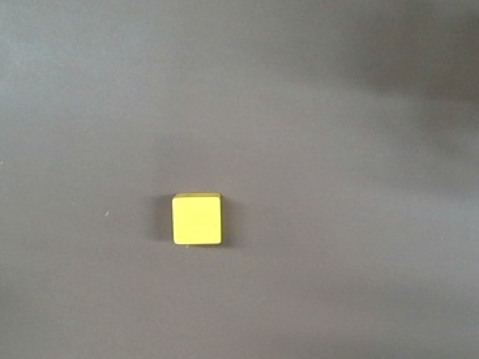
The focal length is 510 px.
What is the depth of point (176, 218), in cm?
52.4
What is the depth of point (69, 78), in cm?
54.6
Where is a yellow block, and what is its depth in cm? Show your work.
Pixel: (196, 210)
Edge pixels: (197, 193), (197, 244)
Span in pixels = 244 − 193 = 51 px
Physical span ≈ 5.3 cm
Distance = focal length × physical span / span in pixels = 510 × 5.3 / 51 = 53.0 cm
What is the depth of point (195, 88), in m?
0.55
